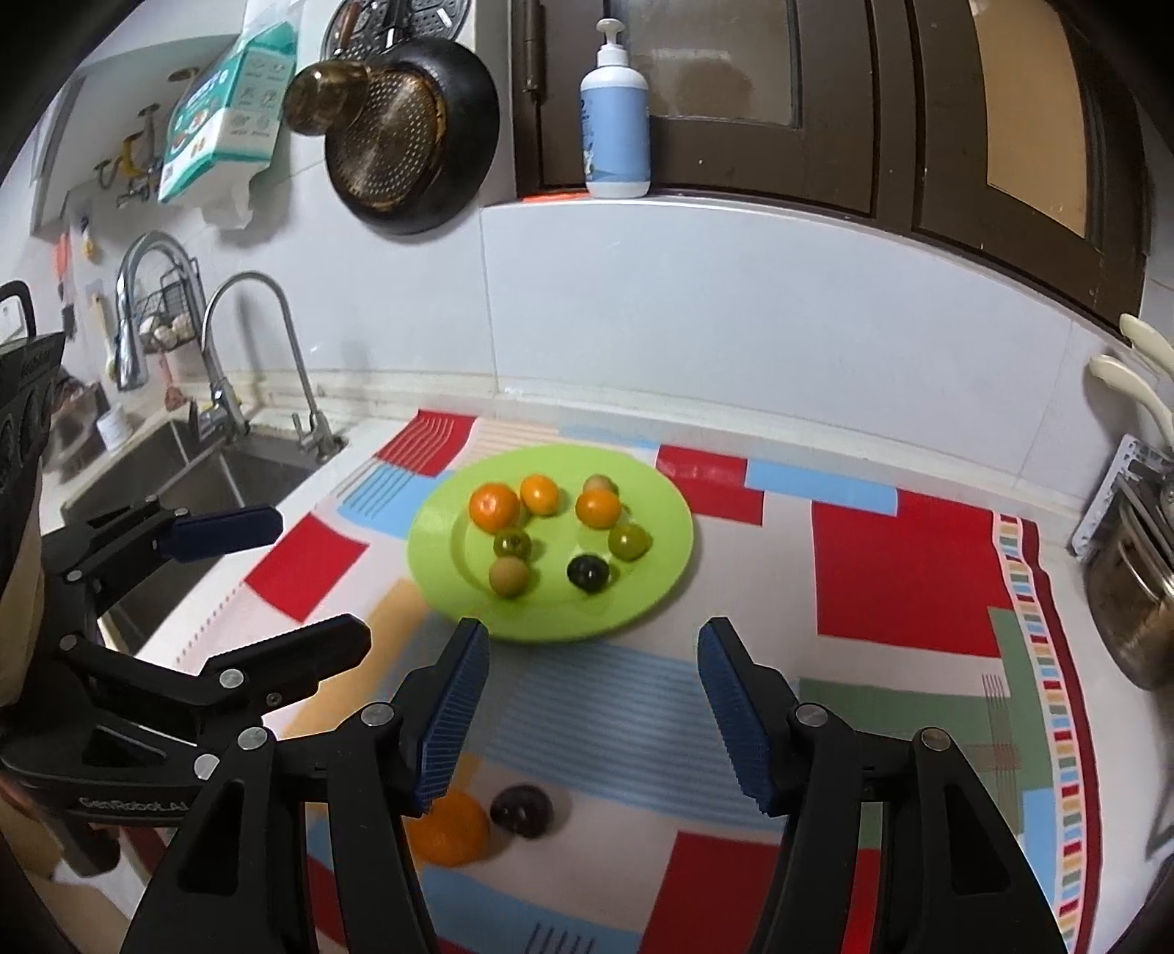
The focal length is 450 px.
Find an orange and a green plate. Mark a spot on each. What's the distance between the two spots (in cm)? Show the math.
Orange: pixel (495, 508), depth ≈ 33.6 cm
Green plate: pixel (450, 551), depth ≈ 33.0 cm
Difference in the image plane ≈ 4.8 cm
Depth difference = 33.6 − 33.0 = 0.6 cm
Distance = √(difference in the image plane² + depth difference²) = √(4.8² + 0.6²) = 4.8 cm
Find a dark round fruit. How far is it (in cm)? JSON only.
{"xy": [523, 809], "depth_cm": 17.5}
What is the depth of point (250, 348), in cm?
58.0
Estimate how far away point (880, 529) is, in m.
0.348
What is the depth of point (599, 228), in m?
0.342
